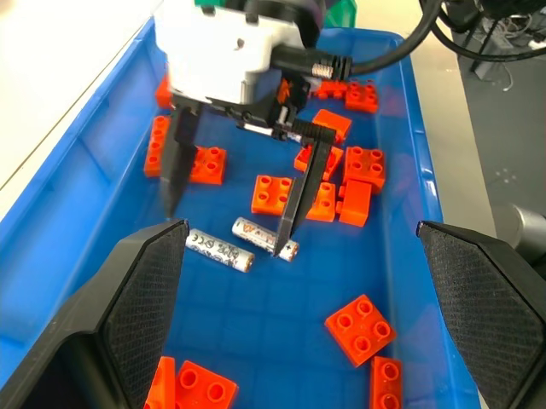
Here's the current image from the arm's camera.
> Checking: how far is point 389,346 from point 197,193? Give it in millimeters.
Best guess: 164 millimeters.
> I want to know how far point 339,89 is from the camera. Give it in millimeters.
Roughly 314 millimeters.
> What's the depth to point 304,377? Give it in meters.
Somewhere near 0.185 meters.
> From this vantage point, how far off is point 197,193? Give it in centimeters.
Depth: 25.2 centimeters.
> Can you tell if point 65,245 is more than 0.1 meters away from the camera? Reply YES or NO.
YES
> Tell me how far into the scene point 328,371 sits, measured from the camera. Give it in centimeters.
Roughly 18.7 centimeters.
